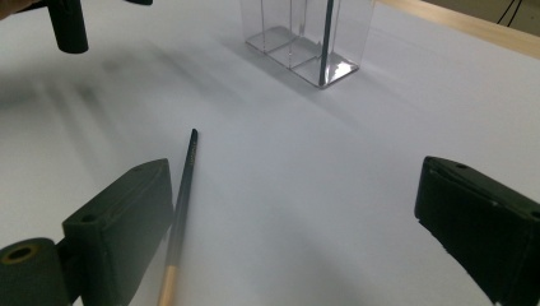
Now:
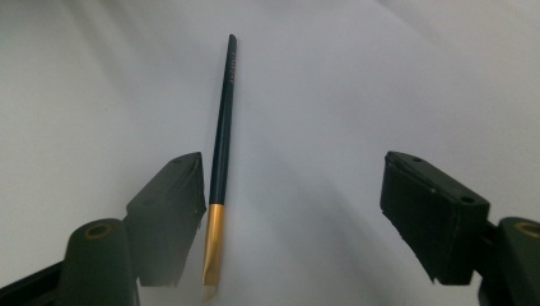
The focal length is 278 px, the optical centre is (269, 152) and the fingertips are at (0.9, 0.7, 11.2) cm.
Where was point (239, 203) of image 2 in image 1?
[199, 256]
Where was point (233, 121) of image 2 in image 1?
[193, 192]
